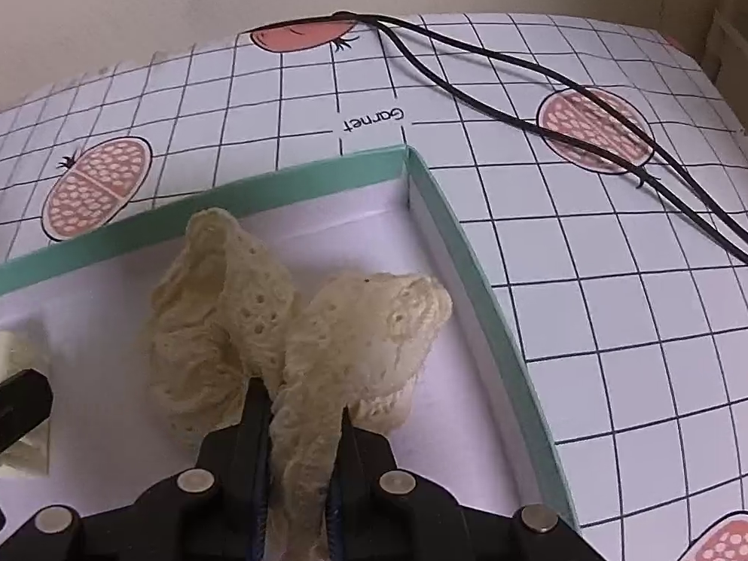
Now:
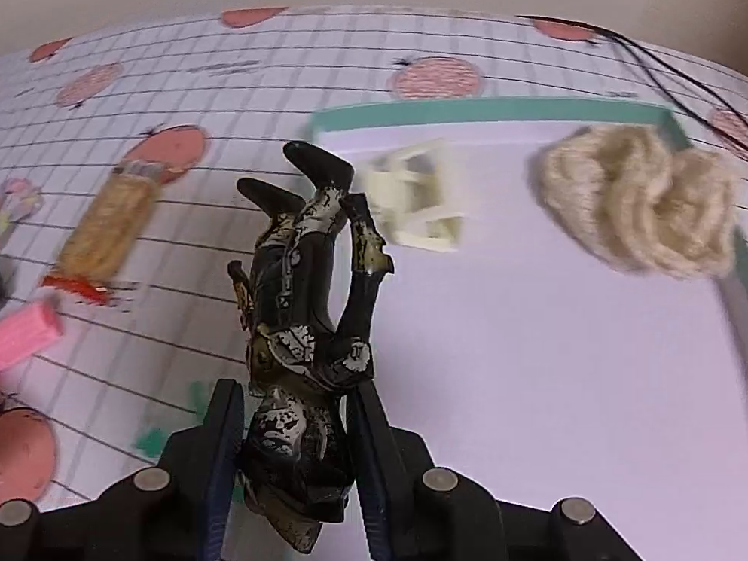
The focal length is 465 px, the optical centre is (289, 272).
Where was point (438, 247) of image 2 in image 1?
[27, 474]
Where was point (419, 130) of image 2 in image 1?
[26, 294]
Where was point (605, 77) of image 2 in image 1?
[349, 96]
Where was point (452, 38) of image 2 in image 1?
[138, 101]
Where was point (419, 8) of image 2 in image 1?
[119, 64]
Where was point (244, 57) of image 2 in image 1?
out of view
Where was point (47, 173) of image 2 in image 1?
out of view
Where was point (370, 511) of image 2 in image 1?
on the gripper
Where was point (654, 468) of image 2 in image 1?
out of view
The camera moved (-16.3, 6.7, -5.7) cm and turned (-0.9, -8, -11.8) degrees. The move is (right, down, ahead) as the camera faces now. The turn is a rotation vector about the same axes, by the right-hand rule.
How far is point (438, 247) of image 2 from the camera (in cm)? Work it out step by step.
In image 1: (27, 474)
Lens distortion: too large to triangulate
Depth ~ 21.4 cm
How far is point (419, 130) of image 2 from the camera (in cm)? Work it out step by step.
In image 1: (26, 294)
Lens distortion: too large to triangulate
Depth ~ 25.1 cm
